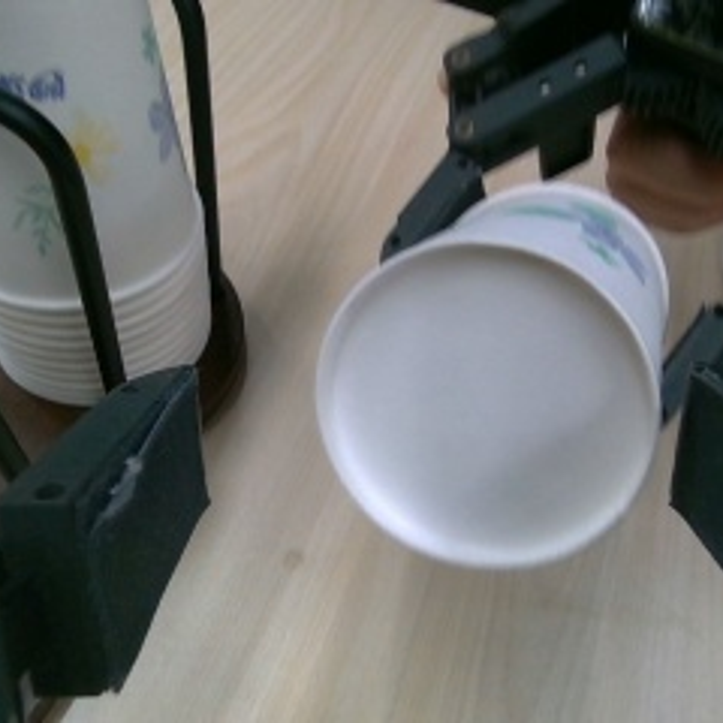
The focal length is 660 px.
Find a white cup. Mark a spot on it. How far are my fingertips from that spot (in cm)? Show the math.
Where the fingertips would meet: pixel (432, 405), depth: about 11.4 cm
White cup: pixel (489, 390), depth: about 10.2 cm
Ahead = object depth - fingertip depth = 10.2 - 11.4 = -1.2 cm
Right of the fingertips: about 0.8 cm
Down from the fingertips: about -0.3 cm
Total distance = sqrt(ahead^2 + right^2 + down^2) = sqrt((-1.2)^2 + 0.8^2 + (-0.3)^2) = 1.5 cm
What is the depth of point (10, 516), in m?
0.062
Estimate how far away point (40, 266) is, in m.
0.164
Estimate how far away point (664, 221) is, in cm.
20.0
